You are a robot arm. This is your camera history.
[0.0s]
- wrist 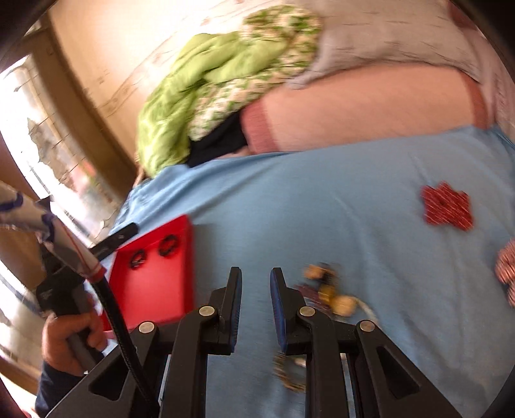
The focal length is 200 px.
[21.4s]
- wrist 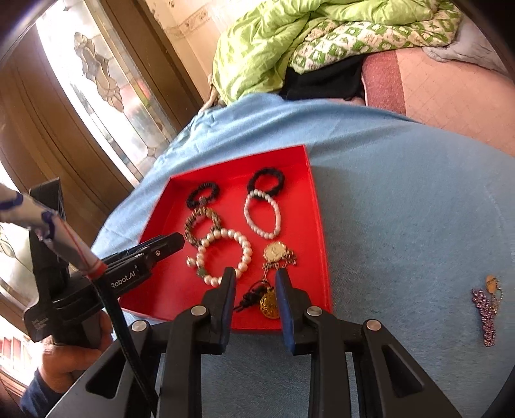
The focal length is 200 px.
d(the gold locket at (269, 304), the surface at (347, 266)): 0.082 meters
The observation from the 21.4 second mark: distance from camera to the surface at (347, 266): 0.171 meters
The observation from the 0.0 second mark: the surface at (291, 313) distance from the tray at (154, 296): 0.327 meters
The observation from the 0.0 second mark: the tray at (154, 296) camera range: 0.316 meters
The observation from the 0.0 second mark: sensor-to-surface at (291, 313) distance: 0.078 meters
